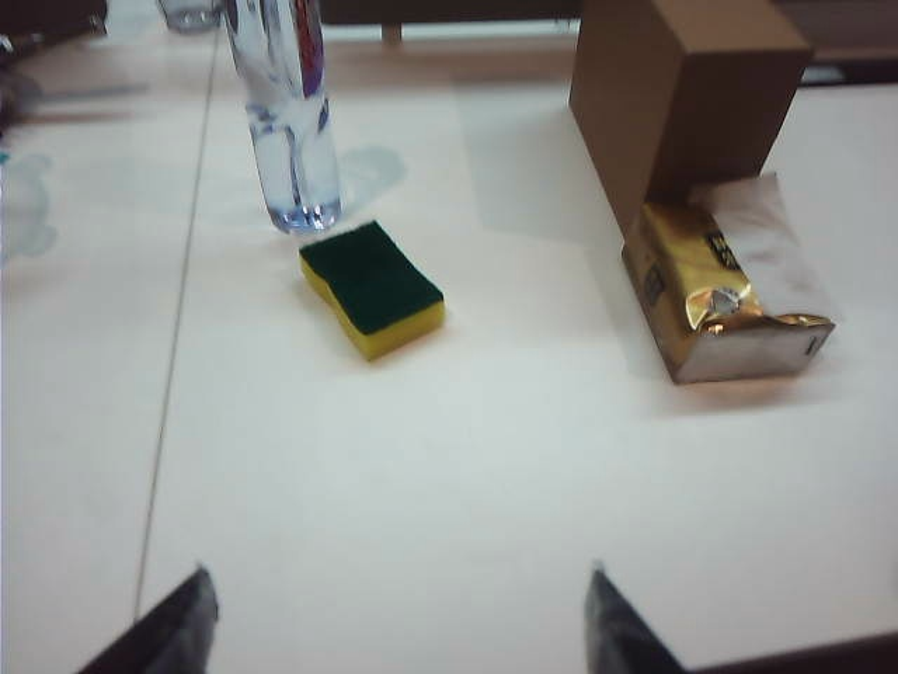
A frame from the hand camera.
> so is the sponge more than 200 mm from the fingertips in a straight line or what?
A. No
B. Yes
B
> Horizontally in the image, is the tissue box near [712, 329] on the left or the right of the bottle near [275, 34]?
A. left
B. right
B
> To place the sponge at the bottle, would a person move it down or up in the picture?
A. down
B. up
B
